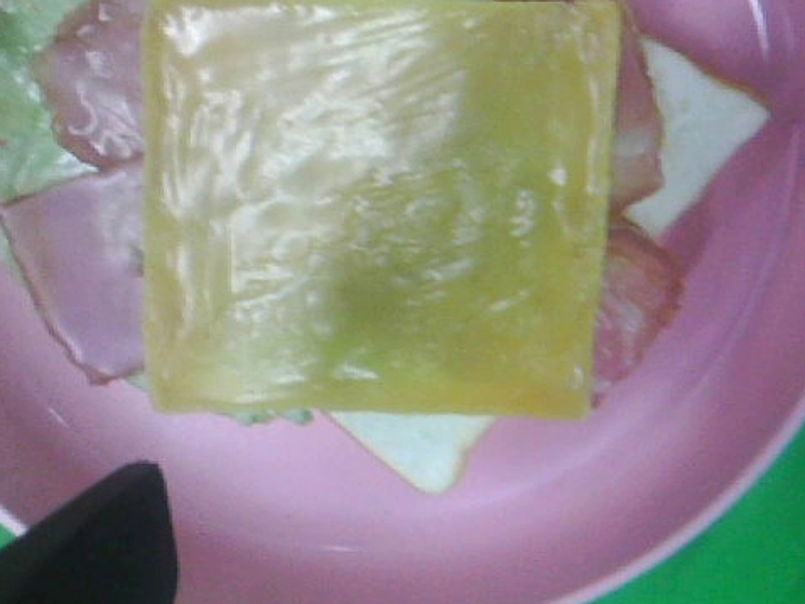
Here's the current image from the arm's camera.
I need to point straight at the plate located at 313,552. How much left/right, how much up/down?
3.8 cm to the left, 5.7 cm down
If I wanted my jaws lined up with the bacon located at 91,68, how far would I slide sideways?
7.2 cm to the left
How much more forward travel do the fingers need to be level with the plate located at 313,552?
6.4 cm
Need depth of the bacon located at 91,68 from the camera.
16.0 cm
